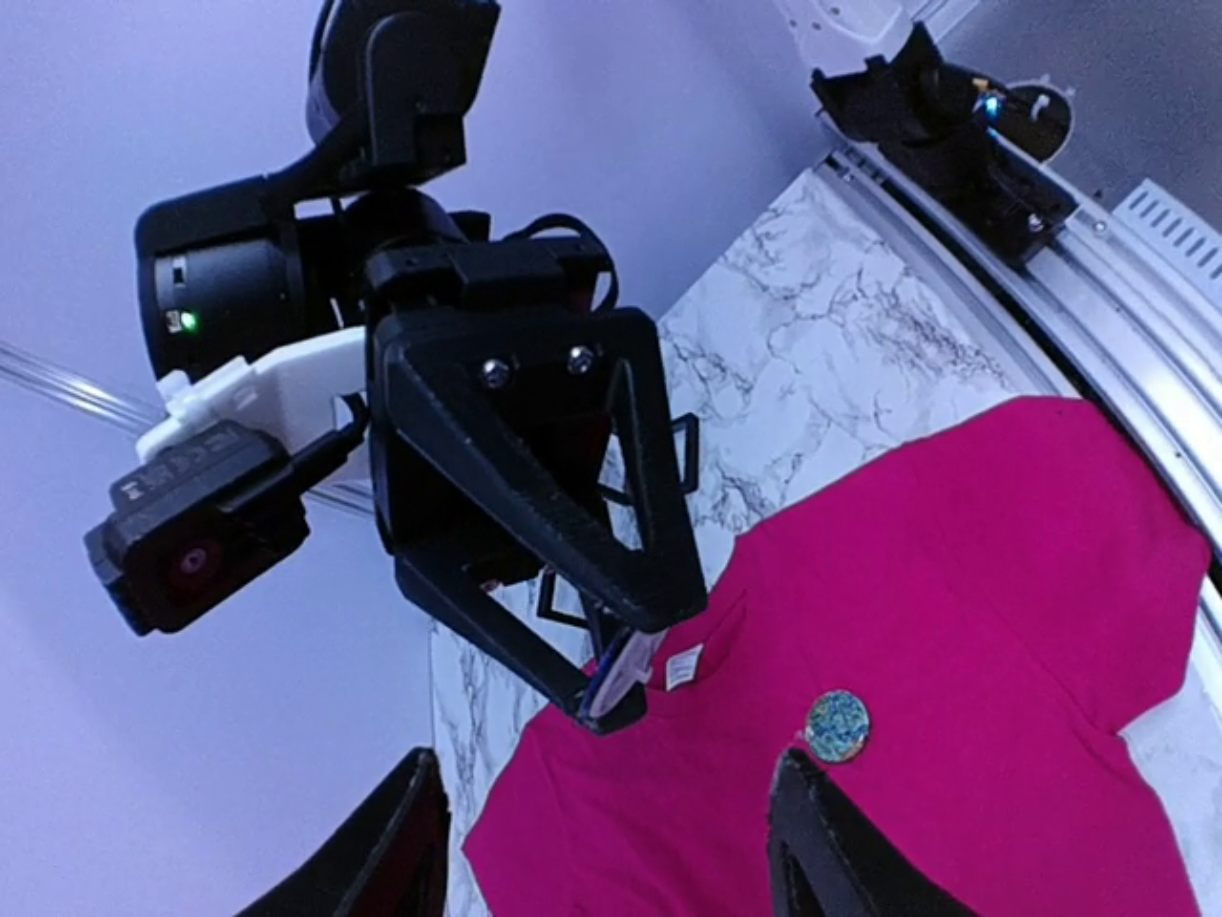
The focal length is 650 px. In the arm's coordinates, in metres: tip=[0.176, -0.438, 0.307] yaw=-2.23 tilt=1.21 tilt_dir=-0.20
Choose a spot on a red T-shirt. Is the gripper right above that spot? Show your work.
Red T-shirt: pixel (995, 583)
Spot straight below the gripper: (1040, 756)
Gap right in the image: about -0.007 m
Gap up in the image: about 0.097 m
Image right, in the arm's axes = (cos(yaw), sin(yaw)) = (cos(-2.23), sin(-2.23)) = (-0.612, -0.790)
Image up, in the arm's axes = (-sin(yaw), cos(yaw)) = (0.790, -0.612)
Move = gap right * image right + gap up * image up = -0.007 * (-0.612, -0.790) + 0.097 * (0.790, -0.612) = (0.081, -0.054) m
Goal = tip + move = (0.176, -0.438) + (0.081, -0.054) = (0.257, -0.492) m
Length of the move = sqrt(0.081^2 + (-0.054)^2) = 0.097 m
Lined up (within 0.02 m)? 0.097 >= 0.02, so no
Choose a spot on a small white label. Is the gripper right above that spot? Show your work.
Small white label: pixel (680, 667)
Spot straight below the gripper: (1040, 756)
Gap right in the image: about -0.243 m
Gap up in the image: about 0.104 m
Image right, in the arm's axes = (cos(yaw), sin(yaw)) = (cos(-2.23), sin(-2.23)) = (-0.612, -0.790)
Image up, in the arm's axes = (-sin(yaw), cos(yaw)) = (0.790, -0.612)
Move = gap right * image right + gap up * image up = -0.243 * (-0.612, -0.790) + 0.104 * (0.790, -0.612) = (0.231, 0.128) m
Goal = tip + move = (0.176, -0.438) + (0.231, 0.128) = (0.407, -0.310) m
Length of the move = sqrt(0.231^2 + 0.128^2) = 0.264 m
Lined up (within 0.02 m)? 0.264 >= 0.02, so no
